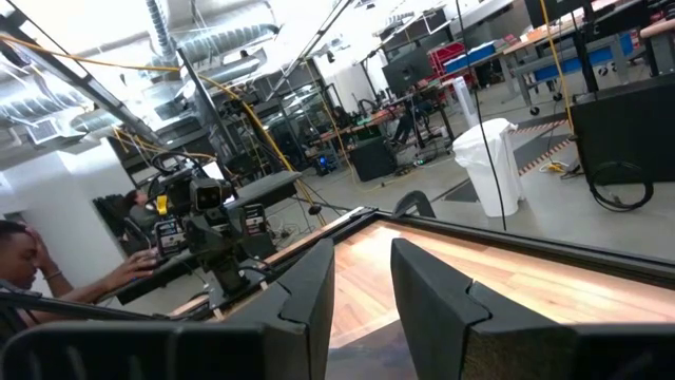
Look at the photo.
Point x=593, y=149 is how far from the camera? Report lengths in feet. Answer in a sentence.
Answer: Point x=593, y=149 appears at a camera distance of 7.0 feet.
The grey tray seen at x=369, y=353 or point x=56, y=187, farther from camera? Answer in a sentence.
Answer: Between the grey tray seen at x=369, y=353 and point x=56, y=187, the more distant from the lens is point x=56, y=187.
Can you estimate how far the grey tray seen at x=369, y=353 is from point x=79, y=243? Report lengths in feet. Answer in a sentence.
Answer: The distance from point x=79, y=243 to the grey tray seen at x=369, y=353 is 20.8 feet.
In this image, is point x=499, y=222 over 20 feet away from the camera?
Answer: nope
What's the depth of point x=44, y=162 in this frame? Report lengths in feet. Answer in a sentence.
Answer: Point x=44, y=162 lies at roughly 16.8 feet from the camera.
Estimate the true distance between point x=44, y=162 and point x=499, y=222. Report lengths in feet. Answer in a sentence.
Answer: Between point x=44, y=162 and point x=499, y=222, the distance is 20.6 feet.
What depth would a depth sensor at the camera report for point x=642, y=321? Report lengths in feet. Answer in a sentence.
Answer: The z-distance from the camera to point x=642, y=321 is 1.0 feet.
